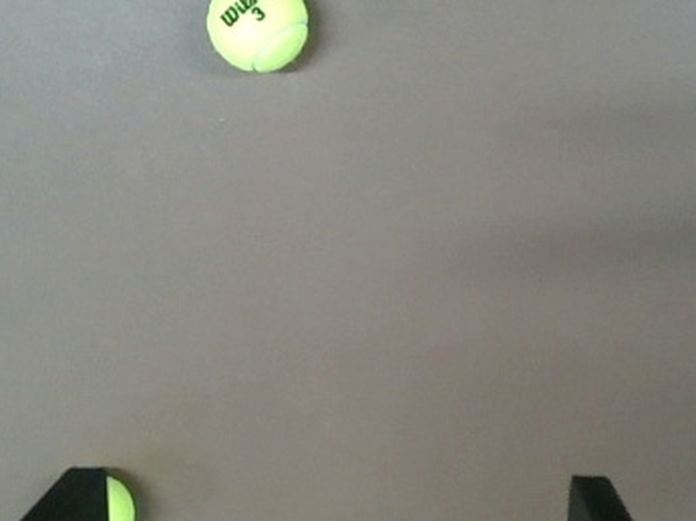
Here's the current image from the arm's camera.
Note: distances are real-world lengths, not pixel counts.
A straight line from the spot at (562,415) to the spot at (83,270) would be 40.7 cm long.
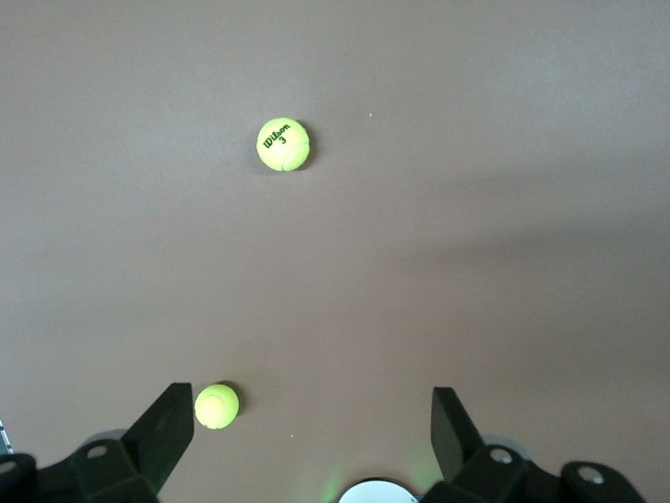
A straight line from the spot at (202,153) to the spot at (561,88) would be 49.7 cm long.
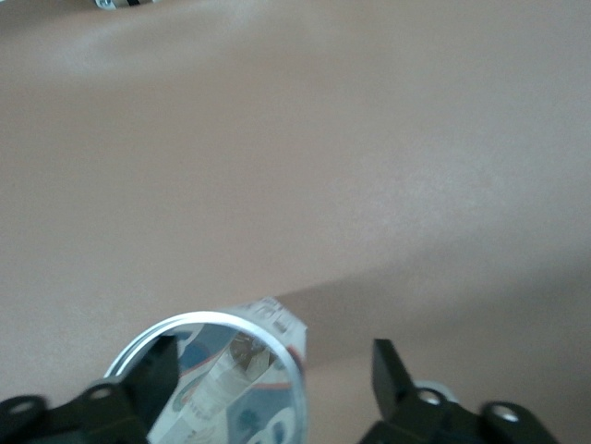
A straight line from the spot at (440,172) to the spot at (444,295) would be 12.0 cm long.
